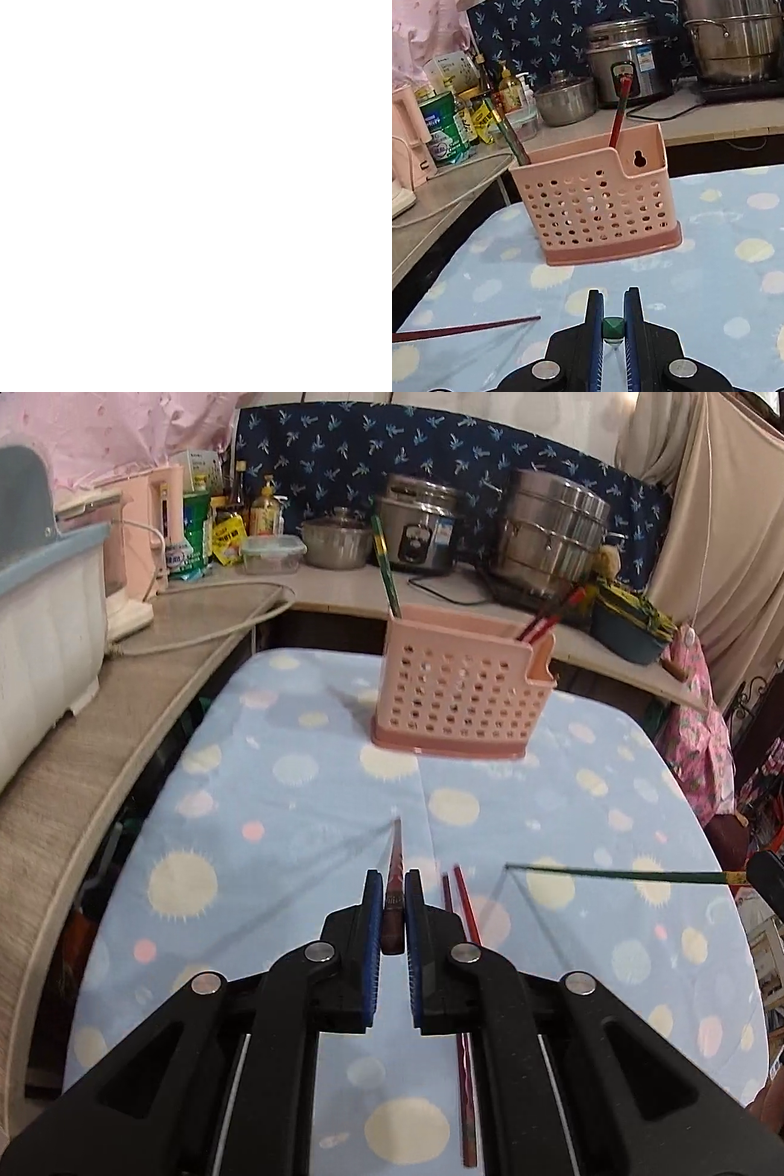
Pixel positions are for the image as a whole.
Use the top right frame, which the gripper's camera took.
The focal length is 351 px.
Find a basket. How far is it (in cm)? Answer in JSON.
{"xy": [599, 203], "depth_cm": 41.2}
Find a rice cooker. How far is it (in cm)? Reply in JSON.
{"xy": [628, 58], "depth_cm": 90.8}
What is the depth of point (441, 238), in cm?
60.2
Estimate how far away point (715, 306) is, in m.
0.331
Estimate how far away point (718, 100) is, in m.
0.847
